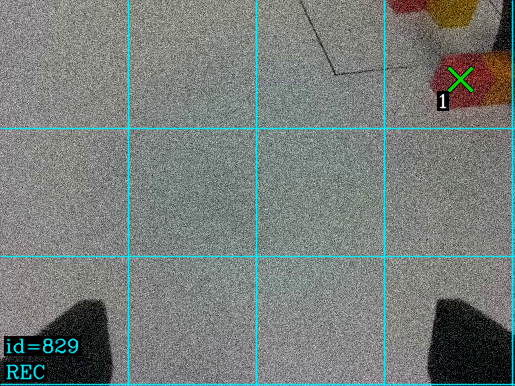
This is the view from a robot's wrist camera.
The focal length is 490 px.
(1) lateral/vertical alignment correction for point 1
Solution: 0.174 meters to the right / 0.000 meters up.
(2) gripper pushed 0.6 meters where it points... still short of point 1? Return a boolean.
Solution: False
